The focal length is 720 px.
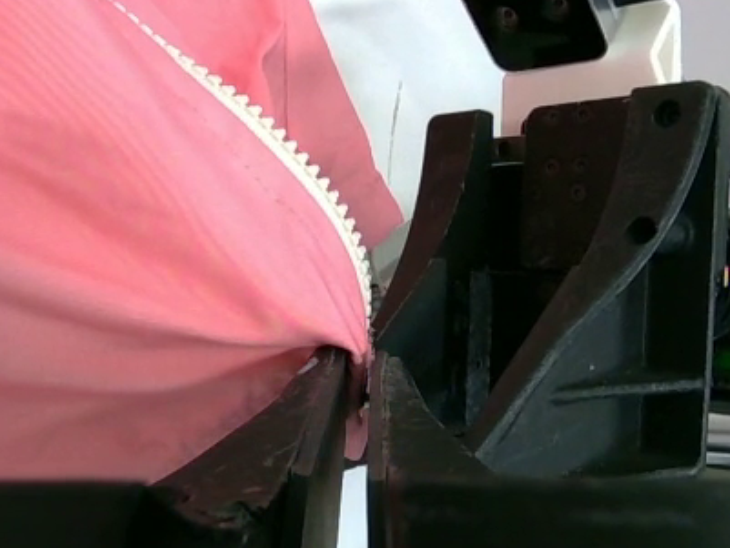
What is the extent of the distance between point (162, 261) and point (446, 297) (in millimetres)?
90

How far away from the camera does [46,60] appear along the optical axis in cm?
13.8

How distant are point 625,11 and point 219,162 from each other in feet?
0.482

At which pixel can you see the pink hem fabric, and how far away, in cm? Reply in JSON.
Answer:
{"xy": [79, 210], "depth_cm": 14.0}

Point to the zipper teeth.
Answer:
[281, 142]

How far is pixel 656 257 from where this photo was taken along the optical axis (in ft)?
0.615

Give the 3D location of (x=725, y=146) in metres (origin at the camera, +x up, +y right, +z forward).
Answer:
(0.033, 0.094, 0.184)

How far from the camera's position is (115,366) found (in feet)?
0.478

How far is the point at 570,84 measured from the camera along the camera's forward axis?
0.757ft

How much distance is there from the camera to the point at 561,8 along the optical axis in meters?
0.219

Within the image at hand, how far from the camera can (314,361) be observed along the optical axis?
0.439 feet

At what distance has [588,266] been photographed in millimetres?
171

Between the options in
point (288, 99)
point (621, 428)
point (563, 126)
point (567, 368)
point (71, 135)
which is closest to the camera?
point (71, 135)

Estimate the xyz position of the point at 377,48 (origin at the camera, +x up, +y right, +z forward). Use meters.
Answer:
(0.142, 0.008, 0.453)

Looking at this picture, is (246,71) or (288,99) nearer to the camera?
(246,71)

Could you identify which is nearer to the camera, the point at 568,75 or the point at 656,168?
the point at 656,168

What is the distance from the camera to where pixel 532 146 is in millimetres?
223

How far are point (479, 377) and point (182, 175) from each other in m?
0.117

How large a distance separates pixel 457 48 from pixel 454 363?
40.5 cm
